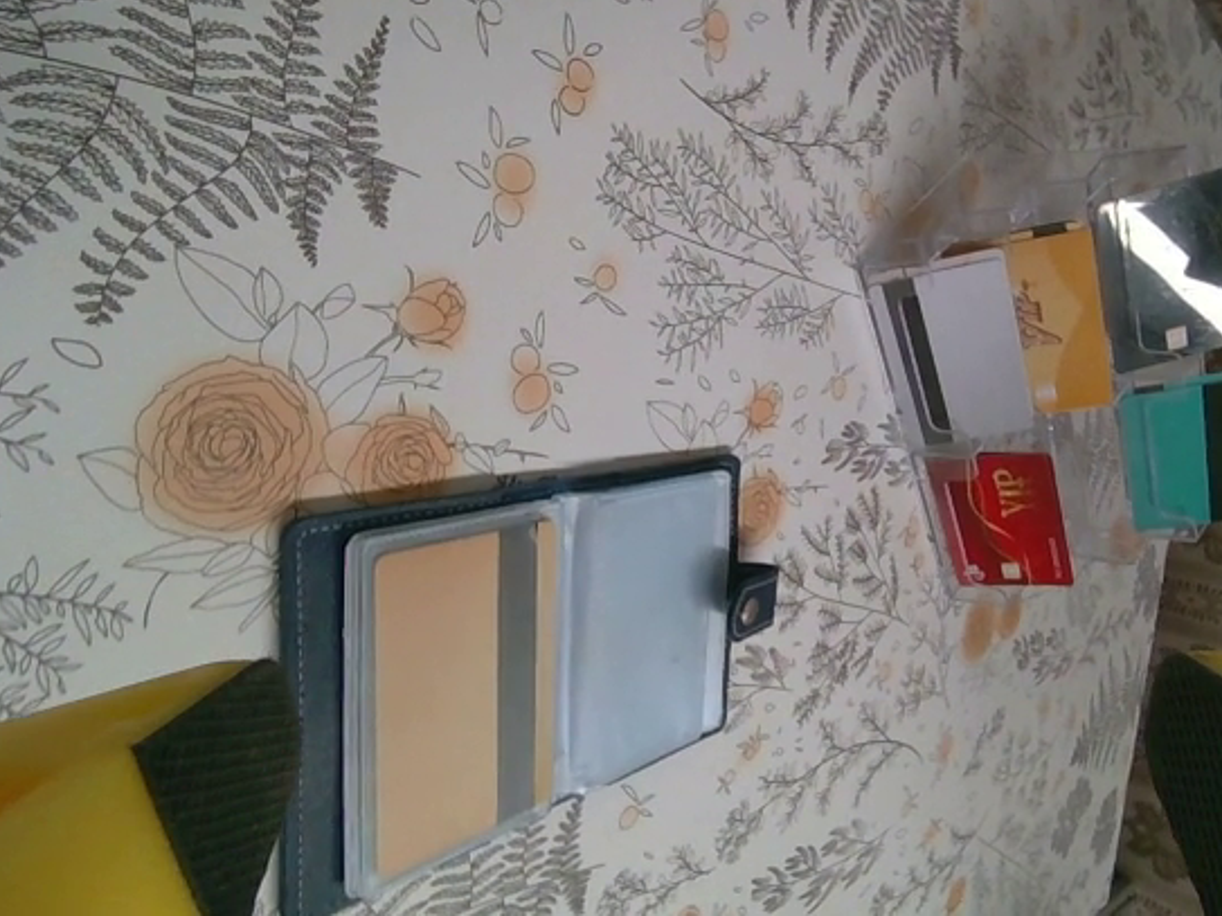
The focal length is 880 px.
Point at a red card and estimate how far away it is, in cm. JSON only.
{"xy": [1002, 521], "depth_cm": 41.8}
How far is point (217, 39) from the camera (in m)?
0.183
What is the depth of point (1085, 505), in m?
0.421
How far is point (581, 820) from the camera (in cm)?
28.4
